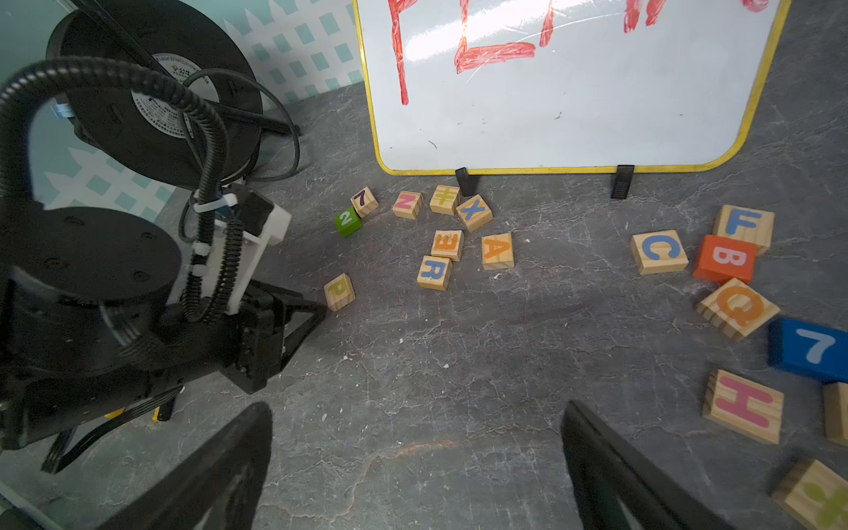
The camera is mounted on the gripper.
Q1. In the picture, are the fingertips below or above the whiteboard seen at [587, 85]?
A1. Below

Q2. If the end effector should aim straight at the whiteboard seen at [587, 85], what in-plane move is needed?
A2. 5.9 in to the right; 3.8 in up

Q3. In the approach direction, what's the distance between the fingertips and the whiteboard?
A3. 9.4 in

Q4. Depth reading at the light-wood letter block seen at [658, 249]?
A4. 9.5 in

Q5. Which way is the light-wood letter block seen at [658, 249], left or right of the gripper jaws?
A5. Right

